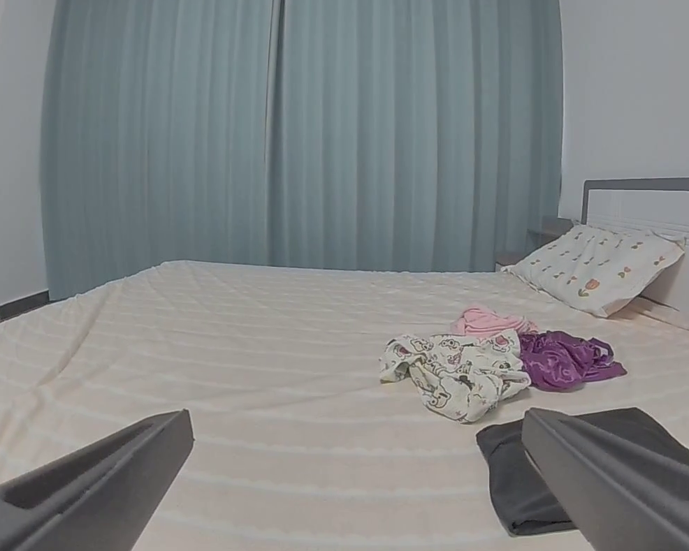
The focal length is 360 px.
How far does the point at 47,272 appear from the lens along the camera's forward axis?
2159 mm

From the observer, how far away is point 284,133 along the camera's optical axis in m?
1.851

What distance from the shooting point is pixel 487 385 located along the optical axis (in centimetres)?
55.8

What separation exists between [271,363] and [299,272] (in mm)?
873

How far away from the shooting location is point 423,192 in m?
1.863

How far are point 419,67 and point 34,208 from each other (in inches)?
103.55

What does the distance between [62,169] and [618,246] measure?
9.987 ft

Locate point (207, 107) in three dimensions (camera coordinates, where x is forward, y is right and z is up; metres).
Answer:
(1.844, -0.780, 0.936)

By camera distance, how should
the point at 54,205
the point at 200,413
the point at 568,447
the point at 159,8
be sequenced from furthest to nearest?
the point at 54,205 → the point at 159,8 → the point at 200,413 → the point at 568,447

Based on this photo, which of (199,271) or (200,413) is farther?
(199,271)

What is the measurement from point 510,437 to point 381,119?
1.693m

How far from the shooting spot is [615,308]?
0.959m

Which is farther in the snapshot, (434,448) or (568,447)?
(434,448)

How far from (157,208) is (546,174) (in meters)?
2.266

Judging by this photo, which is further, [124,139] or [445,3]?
[124,139]

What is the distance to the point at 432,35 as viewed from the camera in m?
1.666

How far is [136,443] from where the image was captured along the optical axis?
72mm

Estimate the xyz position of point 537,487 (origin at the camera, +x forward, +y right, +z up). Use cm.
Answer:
(37.9, 23.1, -26.4)

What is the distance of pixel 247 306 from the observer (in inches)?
43.88

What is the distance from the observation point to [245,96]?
181.5cm

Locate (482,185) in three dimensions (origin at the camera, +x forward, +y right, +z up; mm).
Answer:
(1843, 747, 480)

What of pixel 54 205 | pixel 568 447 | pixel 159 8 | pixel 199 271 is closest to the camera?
pixel 568 447

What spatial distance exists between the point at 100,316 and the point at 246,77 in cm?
148.7
